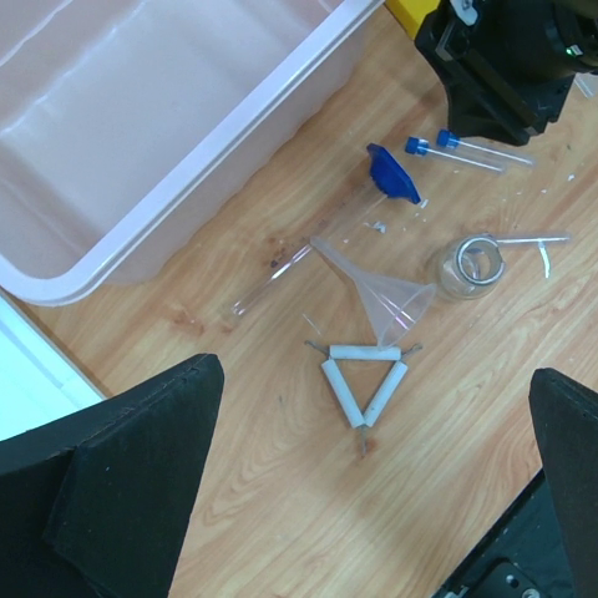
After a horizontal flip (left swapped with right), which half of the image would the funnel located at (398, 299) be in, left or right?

left

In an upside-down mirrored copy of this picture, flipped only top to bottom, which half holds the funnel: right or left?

right

